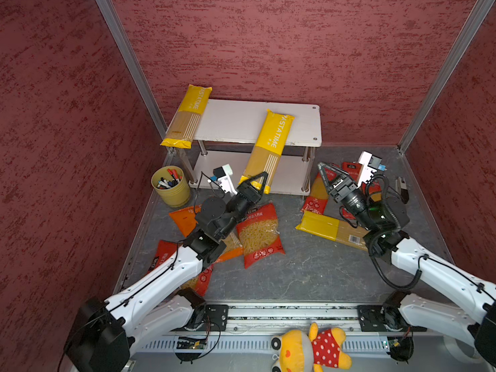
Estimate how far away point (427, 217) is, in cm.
101.4
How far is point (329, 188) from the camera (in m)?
0.58
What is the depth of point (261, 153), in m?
0.71
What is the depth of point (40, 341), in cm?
58.5
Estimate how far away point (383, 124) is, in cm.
116.4
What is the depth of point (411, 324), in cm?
62.5
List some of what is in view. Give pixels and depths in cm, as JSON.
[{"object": "yellow pen cup", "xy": [170, 182], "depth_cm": 98.0}]
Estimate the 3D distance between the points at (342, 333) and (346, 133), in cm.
84.4
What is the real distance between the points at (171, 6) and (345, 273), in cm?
106.3
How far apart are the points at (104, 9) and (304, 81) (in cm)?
71.1
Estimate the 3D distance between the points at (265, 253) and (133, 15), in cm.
90.8
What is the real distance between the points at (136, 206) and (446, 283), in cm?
103.9
